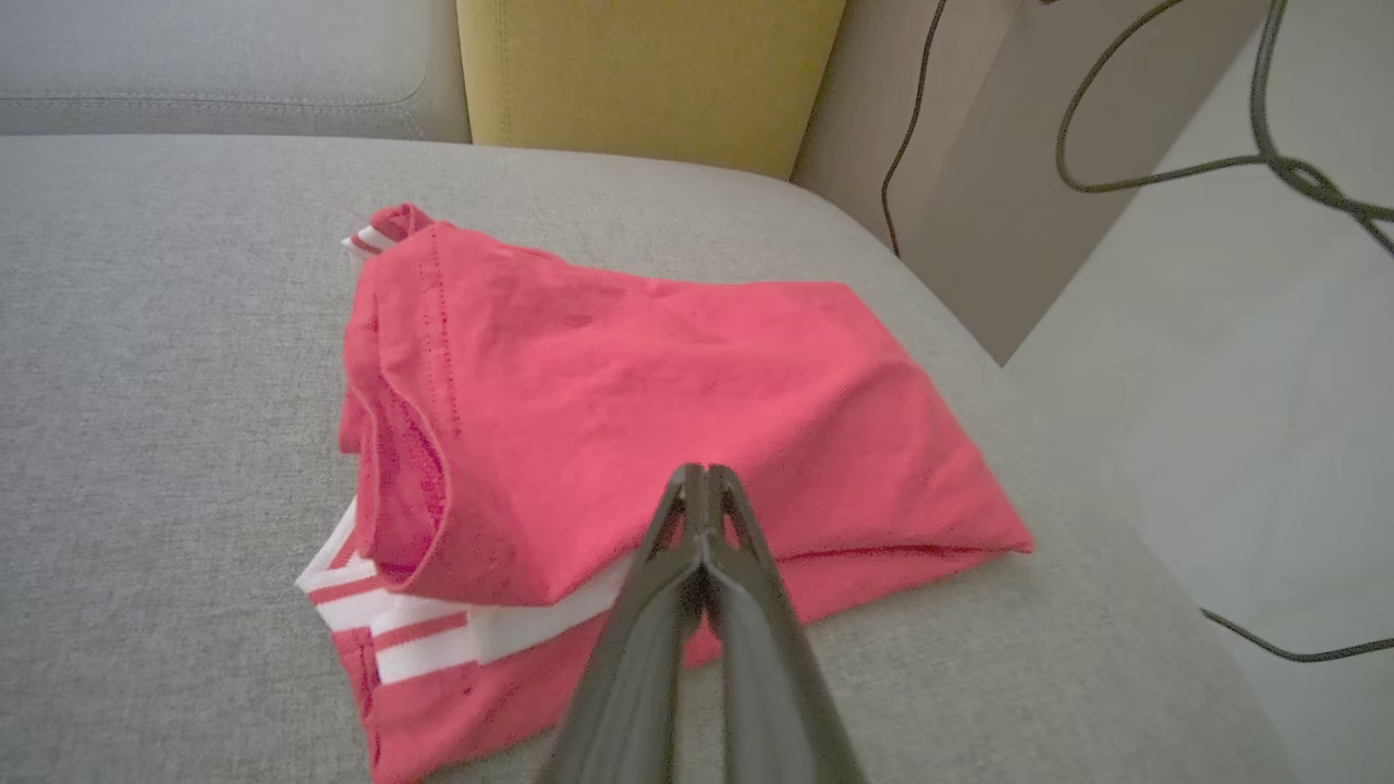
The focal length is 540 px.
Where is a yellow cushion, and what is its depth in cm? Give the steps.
Location: (670, 80)
Opposite edges: (466, 89), (817, 89)
Size in pixels = 817 − 466 = 351 px
Physical size ≈ 30.8 cm
Distance = focal length × physical size / size in pixels = 540 × 30.8 / 351 = 47.4 cm
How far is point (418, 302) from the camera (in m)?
0.167
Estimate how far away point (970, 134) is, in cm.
38.1
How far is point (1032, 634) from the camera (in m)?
0.185
